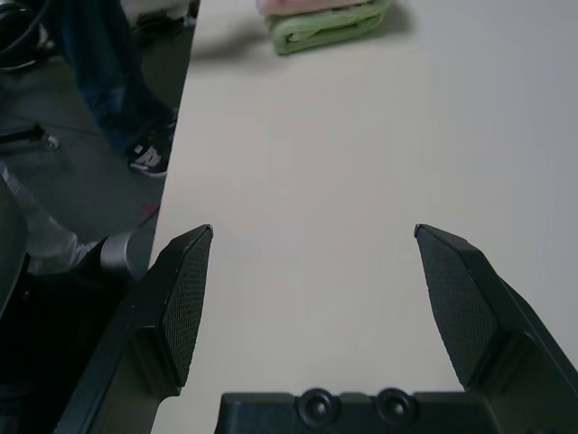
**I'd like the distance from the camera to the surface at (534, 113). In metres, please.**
Its depth is about 0.317 m.

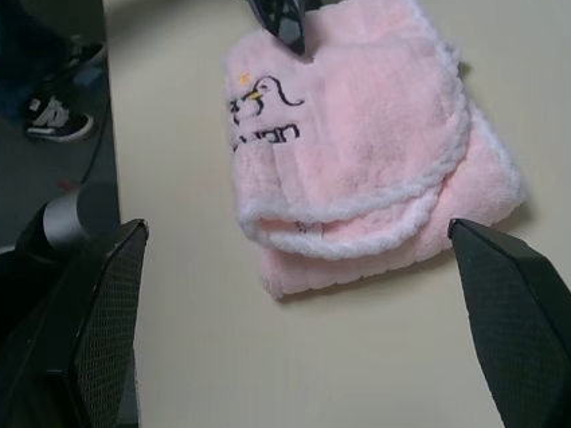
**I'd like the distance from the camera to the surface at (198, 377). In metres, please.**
Its depth is about 0.296 m.

